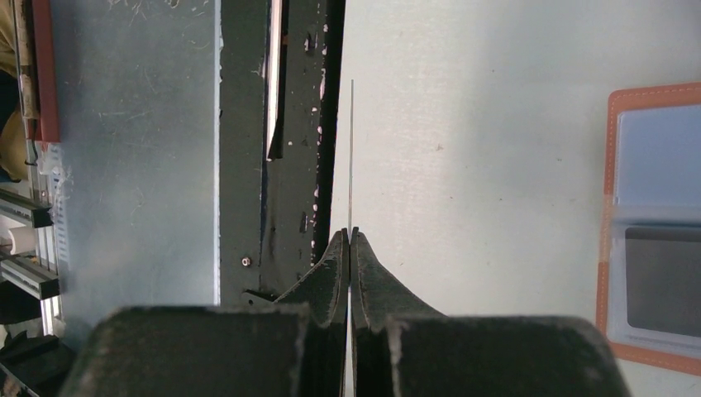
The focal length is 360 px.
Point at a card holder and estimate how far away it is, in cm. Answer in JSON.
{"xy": [648, 289], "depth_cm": 18.8}
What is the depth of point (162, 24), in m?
0.376
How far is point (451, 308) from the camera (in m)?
0.267
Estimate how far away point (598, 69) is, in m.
0.204
